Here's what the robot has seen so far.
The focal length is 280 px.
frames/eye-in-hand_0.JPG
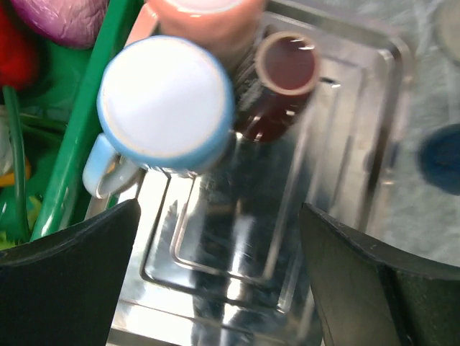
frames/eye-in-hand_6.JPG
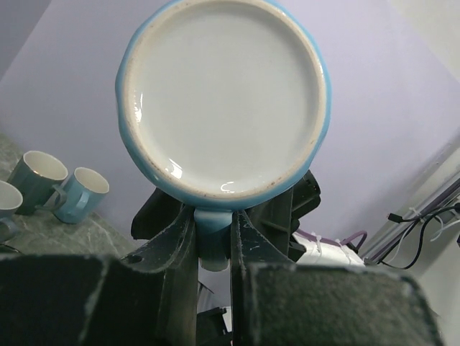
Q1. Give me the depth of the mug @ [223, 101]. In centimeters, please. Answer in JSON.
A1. {"estimate_cm": 9.6}

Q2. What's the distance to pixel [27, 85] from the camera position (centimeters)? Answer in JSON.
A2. {"estimate_cm": 72.5}

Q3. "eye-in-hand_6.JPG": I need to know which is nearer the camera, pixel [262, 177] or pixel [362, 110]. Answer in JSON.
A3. {"estimate": "pixel [262, 177]"}

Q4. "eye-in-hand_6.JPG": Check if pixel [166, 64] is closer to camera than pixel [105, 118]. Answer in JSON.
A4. {"estimate": true}

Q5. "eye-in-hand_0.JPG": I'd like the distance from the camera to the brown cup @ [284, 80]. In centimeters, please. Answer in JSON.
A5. {"estimate_cm": 17.2}

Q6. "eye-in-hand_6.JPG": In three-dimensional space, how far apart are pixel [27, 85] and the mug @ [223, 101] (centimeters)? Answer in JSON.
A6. {"estimate_cm": 84.4}

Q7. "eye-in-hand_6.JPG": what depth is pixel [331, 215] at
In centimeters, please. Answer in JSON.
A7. {"estimate_cm": 76.7}

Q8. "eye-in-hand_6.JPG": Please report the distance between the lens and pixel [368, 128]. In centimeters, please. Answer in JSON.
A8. {"estimate_cm": 71.3}

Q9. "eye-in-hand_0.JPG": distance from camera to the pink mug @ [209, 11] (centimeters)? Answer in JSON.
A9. {"estimate_cm": 16.9}

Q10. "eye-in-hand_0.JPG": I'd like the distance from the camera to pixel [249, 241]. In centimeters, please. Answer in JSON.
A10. {"estimate_cm": 25.1}

